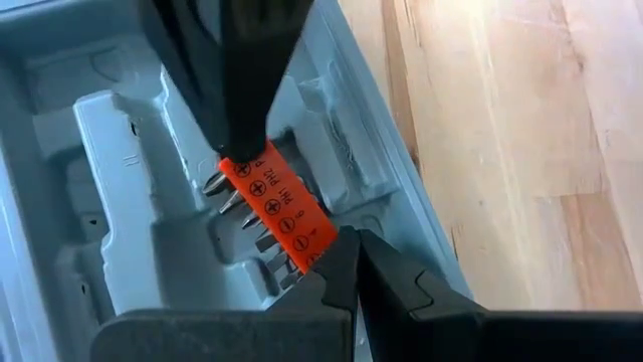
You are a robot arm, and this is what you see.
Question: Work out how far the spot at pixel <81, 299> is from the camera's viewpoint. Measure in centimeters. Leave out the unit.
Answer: 10.0

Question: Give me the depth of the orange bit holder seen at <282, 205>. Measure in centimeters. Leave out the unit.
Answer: 10.4

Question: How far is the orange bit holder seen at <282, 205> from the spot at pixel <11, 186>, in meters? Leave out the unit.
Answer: 0.081

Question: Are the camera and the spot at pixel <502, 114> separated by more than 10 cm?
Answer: yes

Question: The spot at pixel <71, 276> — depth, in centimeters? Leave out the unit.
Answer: 10.1

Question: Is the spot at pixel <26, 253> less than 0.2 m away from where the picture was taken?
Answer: yes

